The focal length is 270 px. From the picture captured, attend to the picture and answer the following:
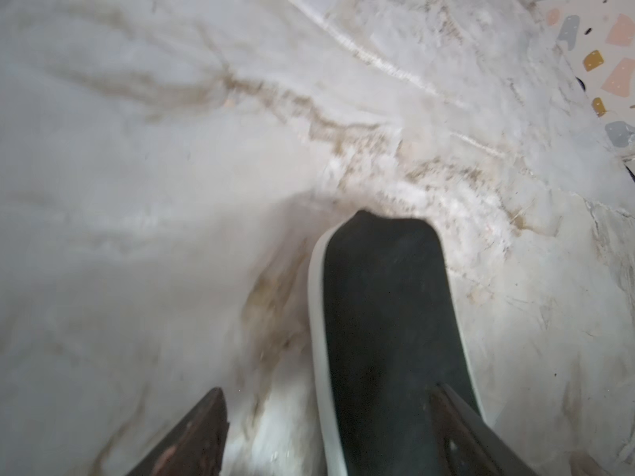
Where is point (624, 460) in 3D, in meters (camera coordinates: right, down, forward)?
(0.261, 0.177, 0.206)

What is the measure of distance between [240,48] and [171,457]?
0.657 feet

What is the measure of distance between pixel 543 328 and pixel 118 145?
0.32m

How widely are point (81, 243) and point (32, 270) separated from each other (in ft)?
0.06

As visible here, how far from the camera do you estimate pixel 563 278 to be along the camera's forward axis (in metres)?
0.24

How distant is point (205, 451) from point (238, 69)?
0.18 m

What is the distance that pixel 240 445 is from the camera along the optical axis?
0.12 m

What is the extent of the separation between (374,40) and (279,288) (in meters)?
0.21

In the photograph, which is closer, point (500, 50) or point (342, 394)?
point (342, 394)

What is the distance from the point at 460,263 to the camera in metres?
0.20

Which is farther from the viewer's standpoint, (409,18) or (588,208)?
(588,208)

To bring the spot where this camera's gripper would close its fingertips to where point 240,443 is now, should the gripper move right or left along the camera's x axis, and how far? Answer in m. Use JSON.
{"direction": "left", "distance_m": 0.040}

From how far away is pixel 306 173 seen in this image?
0.562 ft

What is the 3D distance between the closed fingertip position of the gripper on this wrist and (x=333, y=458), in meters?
0.04

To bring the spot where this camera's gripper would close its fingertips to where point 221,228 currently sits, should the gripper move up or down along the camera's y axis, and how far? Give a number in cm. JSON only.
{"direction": "up", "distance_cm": 5.8}

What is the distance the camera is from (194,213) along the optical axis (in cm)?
14.2

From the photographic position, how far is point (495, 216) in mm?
225

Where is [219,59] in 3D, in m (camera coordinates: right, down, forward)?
(-0.059, -0.103, 0.171)

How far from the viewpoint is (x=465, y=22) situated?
28.8cm

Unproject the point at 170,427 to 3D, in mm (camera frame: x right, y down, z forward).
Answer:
(-63, 76, 116)

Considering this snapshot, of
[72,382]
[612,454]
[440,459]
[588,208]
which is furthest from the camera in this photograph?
[588,208]

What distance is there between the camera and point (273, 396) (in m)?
0.13

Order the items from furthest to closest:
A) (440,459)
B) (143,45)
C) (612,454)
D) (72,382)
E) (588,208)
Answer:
(588,208)
(612,454)
(143,45)
(72,382)
(440,459)

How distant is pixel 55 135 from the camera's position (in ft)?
0.43

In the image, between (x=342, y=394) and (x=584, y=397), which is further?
(x=584, y=397)

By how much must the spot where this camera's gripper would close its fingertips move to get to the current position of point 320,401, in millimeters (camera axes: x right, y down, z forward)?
(-4, 15, 24)

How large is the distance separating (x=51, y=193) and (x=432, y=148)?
0.24m
